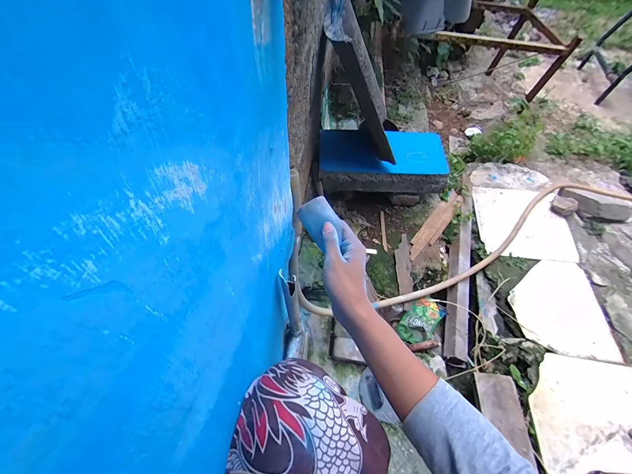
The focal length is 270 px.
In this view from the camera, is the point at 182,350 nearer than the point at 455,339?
Yes

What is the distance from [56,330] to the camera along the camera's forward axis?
0.069 metres

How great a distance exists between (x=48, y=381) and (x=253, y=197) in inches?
6.40

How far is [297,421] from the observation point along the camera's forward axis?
24.2 cm

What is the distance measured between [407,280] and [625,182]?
3.817ft

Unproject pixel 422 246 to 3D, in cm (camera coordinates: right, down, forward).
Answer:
(32.7, 2.8, 84.0)

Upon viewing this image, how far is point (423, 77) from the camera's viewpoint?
4.707 ft

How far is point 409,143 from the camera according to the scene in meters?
0.846

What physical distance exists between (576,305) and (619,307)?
0.108 meters

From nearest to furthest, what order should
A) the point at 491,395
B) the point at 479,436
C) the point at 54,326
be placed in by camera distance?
the point at 54,326 → the point at 479,436 → the point at 491,395

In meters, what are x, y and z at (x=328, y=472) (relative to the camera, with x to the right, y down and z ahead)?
(0.011, 0.201, 0.235)

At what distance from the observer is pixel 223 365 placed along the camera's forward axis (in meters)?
0.204

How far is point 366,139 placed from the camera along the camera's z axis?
86.8 centimetres

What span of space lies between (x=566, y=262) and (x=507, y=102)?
908 millimetres

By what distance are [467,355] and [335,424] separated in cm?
65.8

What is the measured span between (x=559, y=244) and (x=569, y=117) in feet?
3.084

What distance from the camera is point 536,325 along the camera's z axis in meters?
0.733

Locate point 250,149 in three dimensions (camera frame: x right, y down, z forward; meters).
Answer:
(-0.046, -0.061, 0.193)

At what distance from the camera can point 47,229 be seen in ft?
0.207

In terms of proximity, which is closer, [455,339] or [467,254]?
[455,339]

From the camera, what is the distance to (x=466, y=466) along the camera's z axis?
271mm

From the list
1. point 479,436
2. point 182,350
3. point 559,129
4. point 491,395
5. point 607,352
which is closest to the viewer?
point 182,350
